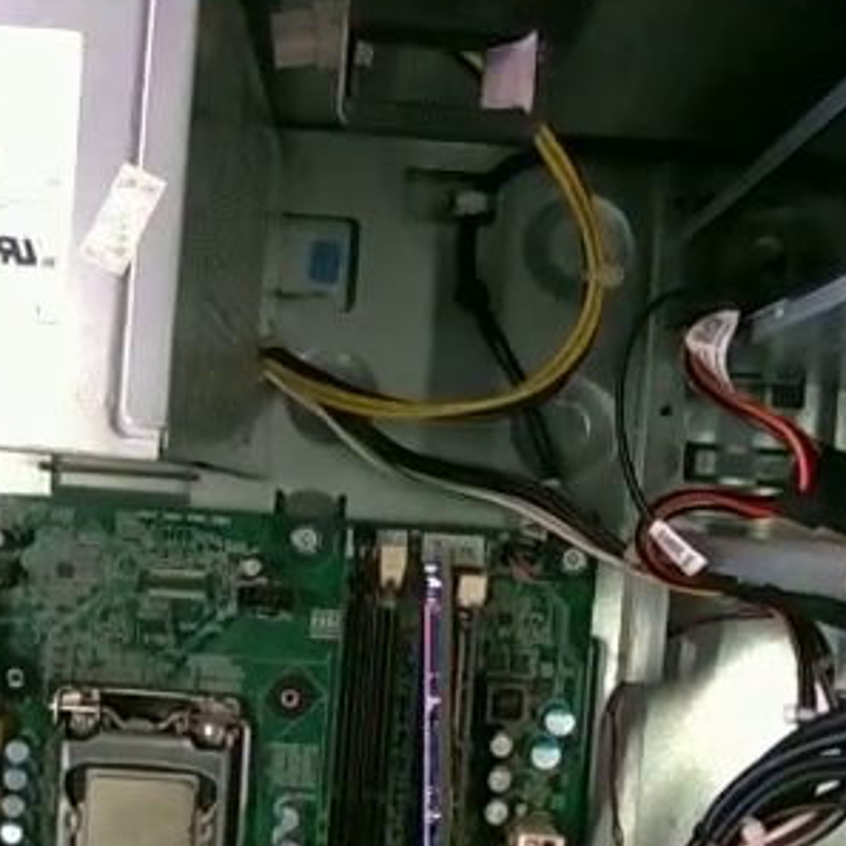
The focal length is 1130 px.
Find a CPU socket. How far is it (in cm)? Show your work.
Pixel: (155, 761)
Edge pixels: (61, 813), (235, 813)
Apparent span = 235 - 61 = 174 px
Actual span: about 4.6 cm
Depth = focal length * actual span / apparent span = 1130 * 4.6 / 174 = 29.9 cm
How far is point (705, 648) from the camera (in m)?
0.321
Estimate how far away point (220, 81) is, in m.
0.189
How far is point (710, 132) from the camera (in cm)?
27.6
